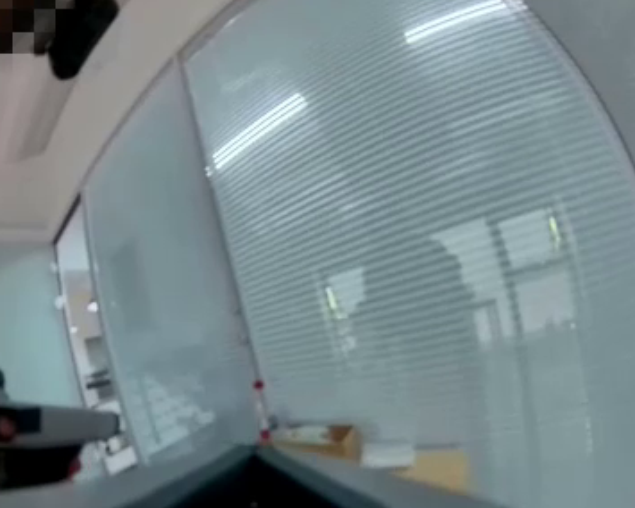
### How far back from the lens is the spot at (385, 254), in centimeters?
66.1 centimeters

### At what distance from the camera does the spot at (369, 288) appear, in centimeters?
66.8 centimeters

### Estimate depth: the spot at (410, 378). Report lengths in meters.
0.599 meters

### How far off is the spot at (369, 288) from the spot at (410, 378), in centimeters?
23.5 centimeters

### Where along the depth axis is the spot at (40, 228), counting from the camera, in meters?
1.723 meters

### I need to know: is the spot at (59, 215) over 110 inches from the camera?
no

